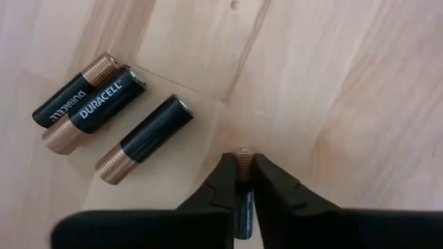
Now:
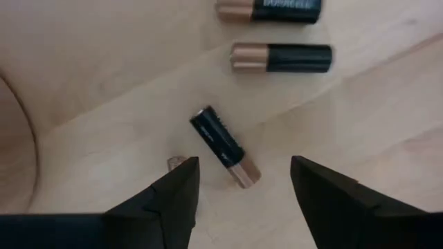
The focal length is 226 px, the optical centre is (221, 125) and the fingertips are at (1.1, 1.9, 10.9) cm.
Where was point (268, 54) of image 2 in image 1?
[125, 153]
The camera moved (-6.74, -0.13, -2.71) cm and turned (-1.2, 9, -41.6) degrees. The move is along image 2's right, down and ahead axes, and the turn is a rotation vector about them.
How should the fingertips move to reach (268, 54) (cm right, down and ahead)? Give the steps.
Same point in image 1: (125, 153)
Lens distortion: small
Without the rotation = (125, 153) rotated by (1.2, -9, 41.6) degrees = (91, 61)
Shift in x = 91 - 268 = -177 px
Pixels from centre = 91 - 221 = -130 px
Depth = (focal length · move right - pixels from centre · move ahead) / shift = (226 · (-6.74) - (-130) · (-2.71)) / (-177) = (-1523.24 - 352.3) / (-177) = -1875.54 / (-177) = 10.6 cm
Right of the camera = (x - centre x) · depth / focal length = (268 - 221) · 10.6 / 226 = 2.2 cm
Down from the camera = (y - centre y) · depth / focal length = (54 - 125) · 10.6 / 226 = -3.3 cm
From the fingertips = (right, down, depth) - fingertips = (2.2, -3.3, 10.6) - (1.1, 1.9, 10.9) = (1.1, -5.2, -0.3) cm
Between the fingers? no
